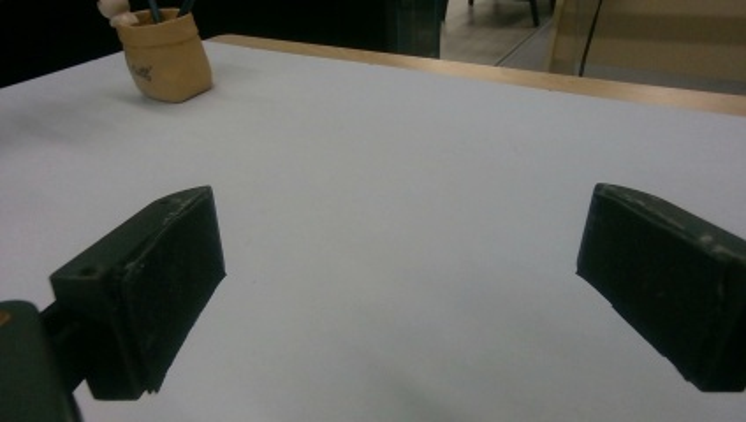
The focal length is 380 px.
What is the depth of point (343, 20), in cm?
139.7
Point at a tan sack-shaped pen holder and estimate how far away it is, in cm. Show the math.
Location: (164, 50)
Edges: (128, 67), (202, 42)
Size in the image = sqrt((202 - 128)^2 + (67 - 42)^2) = 78 px
Physical size: about 7.8 cm
Depth = focal length * physical size / size in the image = 380 * 7.8 / 78 = 38.0 cm
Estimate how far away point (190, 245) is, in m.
0.08
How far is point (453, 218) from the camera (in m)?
0.23
